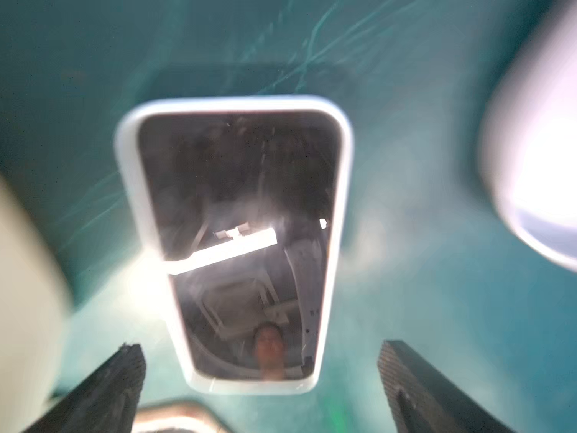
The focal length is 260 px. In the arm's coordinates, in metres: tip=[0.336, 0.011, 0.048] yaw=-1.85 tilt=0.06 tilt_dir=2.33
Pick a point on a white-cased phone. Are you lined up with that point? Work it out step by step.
White-cased phone: at (236, 239)
Going straight down, the gripper lands at: (261, 287)
Error right in the picture: about -0.011 m
Error up in the picture: about 0.027 m
Picture right, in the arm's axes = (cos(yaw), sin(yaw)) = (cos(-1.85), sin(-1.85)) = (-0.276, -0.961)
Picture up, in the arm's axes = (-sin(yaw), cos(yaw)) = (0.961, -0.276)
Move = error right * picture right + error up * picture up = -0.011 * (-0.276, -0.961) + 0.027 * (0.961, -0.276) = (0.029, 0.003) m
Target = tip + move = (0.336, 0.011) + (0.029, 0.003) = (0.365, 0.014) m
Length of the move = sqrt(0.029^2 + 0.003^2) = 0.029 m
Lined up (within 0.02 m)? 0.029 >= 0.02, so no
